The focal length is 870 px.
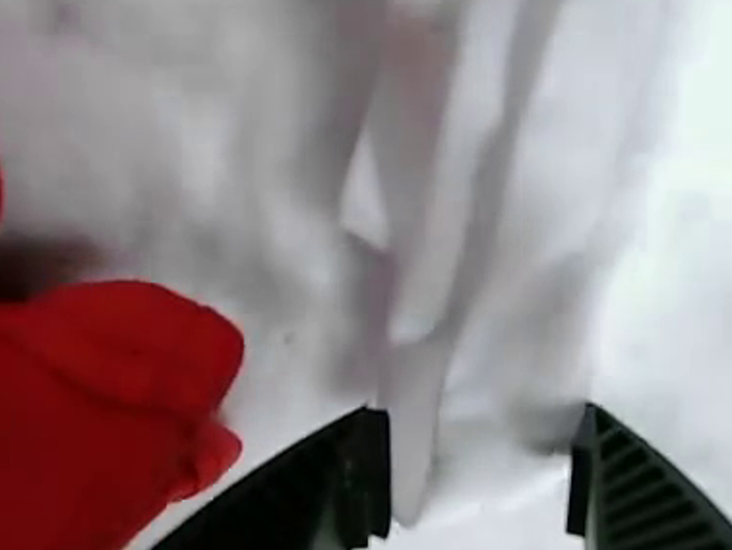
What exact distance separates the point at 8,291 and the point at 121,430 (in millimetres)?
46

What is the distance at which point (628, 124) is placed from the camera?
0.374ft

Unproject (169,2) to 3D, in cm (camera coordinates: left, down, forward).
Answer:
(2.3, -3.2, 10.6)

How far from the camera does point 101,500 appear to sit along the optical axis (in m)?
0.095

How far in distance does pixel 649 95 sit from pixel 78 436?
8.0 centimetres

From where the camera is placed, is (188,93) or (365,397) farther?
(365,397)

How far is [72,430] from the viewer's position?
0.316 feet

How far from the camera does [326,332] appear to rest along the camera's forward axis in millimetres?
140

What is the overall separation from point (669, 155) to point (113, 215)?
0.077m

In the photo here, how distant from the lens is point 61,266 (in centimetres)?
13.1

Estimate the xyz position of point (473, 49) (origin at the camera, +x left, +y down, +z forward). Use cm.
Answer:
(-1.3, -2.8, 10.9)

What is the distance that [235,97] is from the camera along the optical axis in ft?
0.375

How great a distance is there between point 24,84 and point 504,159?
0.201 ft

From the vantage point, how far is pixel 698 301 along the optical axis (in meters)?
0.133

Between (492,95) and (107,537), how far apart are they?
0.070 m

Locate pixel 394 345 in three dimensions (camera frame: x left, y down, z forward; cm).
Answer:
(-0.4, 1.1, 13.8)

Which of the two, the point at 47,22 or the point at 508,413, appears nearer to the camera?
the point at 47,22

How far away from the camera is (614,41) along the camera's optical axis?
0.353 ft

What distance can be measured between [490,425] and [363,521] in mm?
28

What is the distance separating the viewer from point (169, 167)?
0.396 feet
